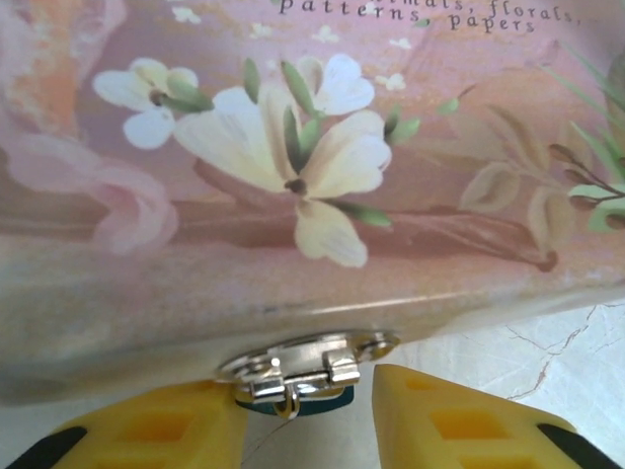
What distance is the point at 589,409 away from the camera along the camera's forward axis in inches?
5.67

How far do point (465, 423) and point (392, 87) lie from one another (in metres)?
0.063

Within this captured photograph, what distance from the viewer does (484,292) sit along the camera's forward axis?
61 millimetres

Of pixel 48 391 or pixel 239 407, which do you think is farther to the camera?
pixel 239 407

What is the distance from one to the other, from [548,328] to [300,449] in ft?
0.346

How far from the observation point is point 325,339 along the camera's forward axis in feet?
0.205

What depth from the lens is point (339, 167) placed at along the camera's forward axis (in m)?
0.065

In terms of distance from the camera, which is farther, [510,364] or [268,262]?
[510,364]

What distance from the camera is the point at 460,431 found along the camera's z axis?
0.236 feet

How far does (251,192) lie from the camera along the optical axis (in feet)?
0.198

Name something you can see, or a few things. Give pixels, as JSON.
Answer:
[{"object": "little blue padlock", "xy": [329, 404]}]

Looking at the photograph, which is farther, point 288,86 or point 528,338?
point 528,338

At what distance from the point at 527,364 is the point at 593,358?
3.2 centimetres

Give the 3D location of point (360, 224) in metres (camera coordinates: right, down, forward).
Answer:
(0.007, -0.002, 0.061)

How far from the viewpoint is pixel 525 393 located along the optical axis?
14.0cm

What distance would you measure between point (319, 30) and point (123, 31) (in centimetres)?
3.5

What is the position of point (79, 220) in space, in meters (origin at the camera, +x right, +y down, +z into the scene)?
(-0.033, -0.002, 0.055)

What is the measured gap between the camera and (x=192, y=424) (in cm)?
6.5
